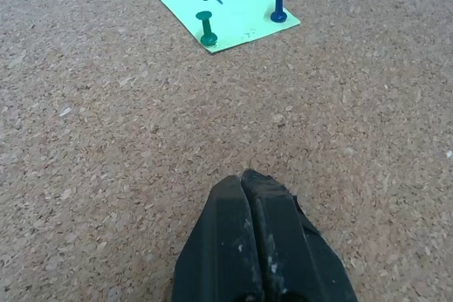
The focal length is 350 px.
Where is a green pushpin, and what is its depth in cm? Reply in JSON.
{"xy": [208, 40], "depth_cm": 14.9}
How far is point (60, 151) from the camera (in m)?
0.116
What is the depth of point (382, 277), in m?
0.091
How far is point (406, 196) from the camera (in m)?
0.106
